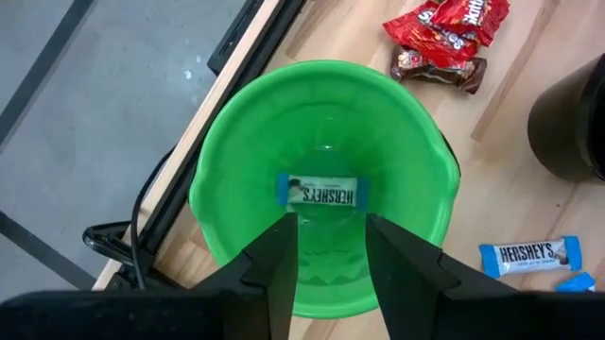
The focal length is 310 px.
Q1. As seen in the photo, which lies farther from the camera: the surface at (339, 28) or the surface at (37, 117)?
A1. surface at (37, 117)

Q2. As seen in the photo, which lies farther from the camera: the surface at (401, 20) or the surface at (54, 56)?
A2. surface at (54, 56)

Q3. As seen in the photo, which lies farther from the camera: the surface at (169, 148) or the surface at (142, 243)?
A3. surface at (169, 148)

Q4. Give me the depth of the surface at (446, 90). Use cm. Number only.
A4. 32.8

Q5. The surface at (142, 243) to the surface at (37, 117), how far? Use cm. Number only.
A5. 138.5

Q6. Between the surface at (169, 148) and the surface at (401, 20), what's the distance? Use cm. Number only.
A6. 109.4

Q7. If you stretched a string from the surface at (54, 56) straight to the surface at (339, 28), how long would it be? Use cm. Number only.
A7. 148.9

